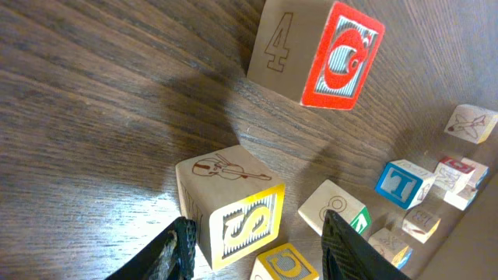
[request] Sweeping your gaze from the left side of the picture, which of the cube at 405,183 or the block at 230,189 would you notice earlier?
[reply] The block
[request] For the cube at 405,183 and the block at 230,189 to be equally far from the camera by moving only the block at 230,189, should the block at 230,189 go toward the camera or away from the camera?
[reply] Away from the camera
[request] From the camera's perspective, should a hand pushing the cube at 405,183 sideways away from the gripper start on its right or left side?
[reply] Left
[request] Does `assert z(the cube at 405,183) <= z(the block at 230,189)` pass, with z the distance along the camera's optical axis?
[reply] No
